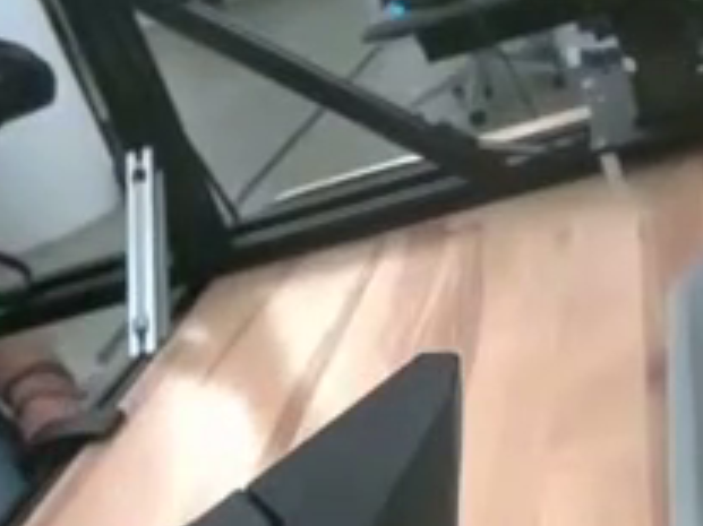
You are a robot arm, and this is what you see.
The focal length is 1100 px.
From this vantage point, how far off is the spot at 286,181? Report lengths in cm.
~88.3 cm.
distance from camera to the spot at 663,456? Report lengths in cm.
~42.2 cm.
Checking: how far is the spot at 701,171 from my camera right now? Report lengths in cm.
~66.8 cm.
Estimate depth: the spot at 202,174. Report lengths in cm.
~82.3 cm.
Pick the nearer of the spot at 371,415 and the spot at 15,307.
The spot at 371,415.
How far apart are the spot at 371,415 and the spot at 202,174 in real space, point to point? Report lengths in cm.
~74.4 cm.
